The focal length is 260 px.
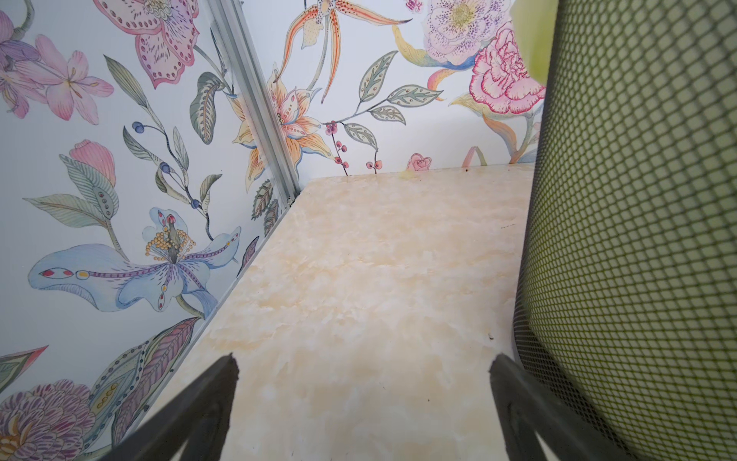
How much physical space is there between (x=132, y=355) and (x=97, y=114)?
0.806 ft

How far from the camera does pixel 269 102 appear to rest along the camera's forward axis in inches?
19.11

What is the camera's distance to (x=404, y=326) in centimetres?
25.7

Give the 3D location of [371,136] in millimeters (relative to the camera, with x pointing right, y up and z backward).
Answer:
(12, 156, -490)

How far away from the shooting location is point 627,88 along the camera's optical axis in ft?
0.295

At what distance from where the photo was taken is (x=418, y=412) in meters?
0.198

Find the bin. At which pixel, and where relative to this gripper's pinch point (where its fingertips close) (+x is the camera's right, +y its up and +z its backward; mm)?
(637, 239), offset (109, 45, -8)

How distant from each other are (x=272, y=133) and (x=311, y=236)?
0.231 meters

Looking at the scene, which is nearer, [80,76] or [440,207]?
[80,76]

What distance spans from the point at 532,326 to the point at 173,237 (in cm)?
41.2

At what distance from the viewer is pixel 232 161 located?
0.441 meters

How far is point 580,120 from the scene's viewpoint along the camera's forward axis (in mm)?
113

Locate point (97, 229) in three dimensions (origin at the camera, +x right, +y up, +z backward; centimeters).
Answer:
(-27.5, -0.5, -26.4)

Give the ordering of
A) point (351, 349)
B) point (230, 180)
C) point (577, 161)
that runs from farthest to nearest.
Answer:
point (230, 180)
point (351, 349)
point (577, 161)

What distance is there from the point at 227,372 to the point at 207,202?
0.368 meters

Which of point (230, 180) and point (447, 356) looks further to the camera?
point (230, 180)

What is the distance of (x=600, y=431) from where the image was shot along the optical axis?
0.523 feet

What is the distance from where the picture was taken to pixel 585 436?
0.061m
